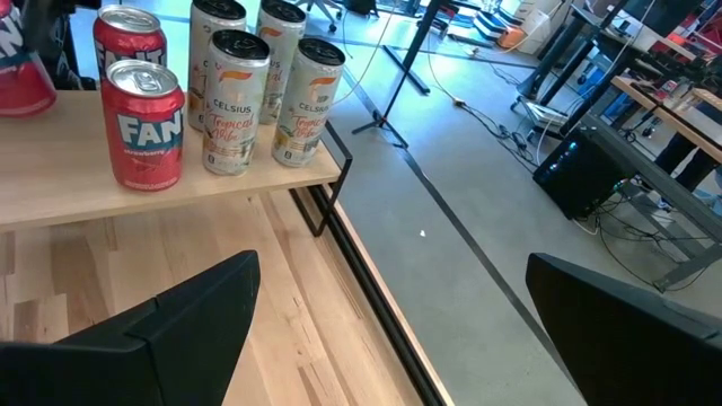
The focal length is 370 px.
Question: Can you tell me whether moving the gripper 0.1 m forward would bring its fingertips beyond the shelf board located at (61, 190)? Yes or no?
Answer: No.

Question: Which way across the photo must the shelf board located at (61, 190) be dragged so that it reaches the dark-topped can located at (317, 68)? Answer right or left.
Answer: Right.

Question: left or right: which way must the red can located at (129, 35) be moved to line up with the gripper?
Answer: Right.

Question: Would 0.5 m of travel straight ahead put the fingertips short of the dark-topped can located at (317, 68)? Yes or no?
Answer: No.

